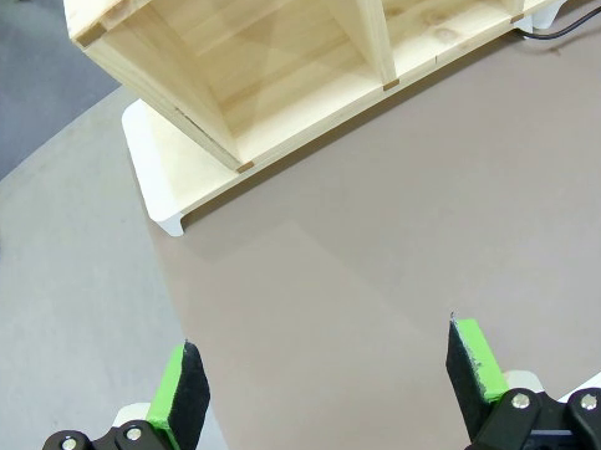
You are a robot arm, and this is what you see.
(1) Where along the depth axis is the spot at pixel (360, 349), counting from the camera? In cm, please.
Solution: Close to 48.9 centimeters.
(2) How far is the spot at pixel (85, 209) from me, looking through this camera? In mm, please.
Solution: Estimated at 1669 millimeters.
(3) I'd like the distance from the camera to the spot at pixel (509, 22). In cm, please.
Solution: The depth is 46.1 centimeters.
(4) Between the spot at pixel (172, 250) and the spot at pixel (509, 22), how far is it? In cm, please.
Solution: My estimate is 51.6 centimeters.
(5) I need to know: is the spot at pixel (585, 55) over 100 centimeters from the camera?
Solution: No
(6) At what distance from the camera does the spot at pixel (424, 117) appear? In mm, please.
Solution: Depth: 528 millimeters.
